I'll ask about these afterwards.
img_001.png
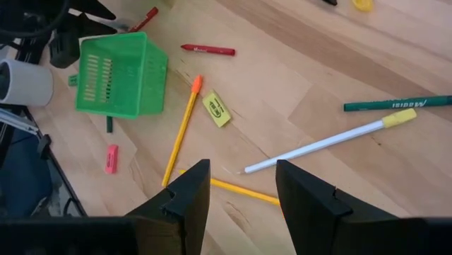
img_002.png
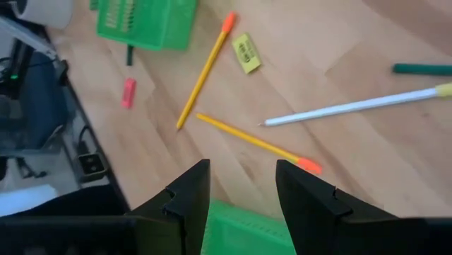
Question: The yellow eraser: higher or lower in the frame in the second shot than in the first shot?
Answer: higher

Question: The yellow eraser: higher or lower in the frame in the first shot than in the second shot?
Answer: lower

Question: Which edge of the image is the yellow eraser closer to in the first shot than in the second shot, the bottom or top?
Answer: bottom

